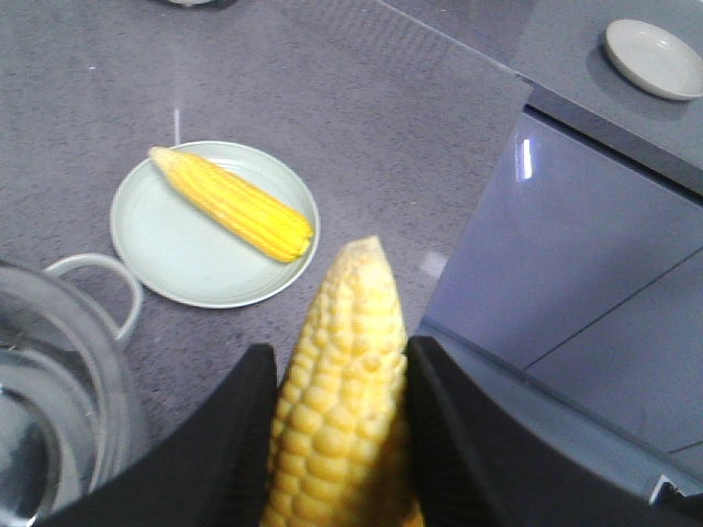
[request] How long is the cob located at column 265, row 222 physically?
Options: 109mm | 180mm
[reply] 180mm
[request] The cob located at column 265, row 222: how wide?
Options: 46mm | 31mm | 21mm
[reply] 46mm
[request] depth of the cob located at column 265, row 222
Options: 1085mm | 506mm
[reply] 506mm
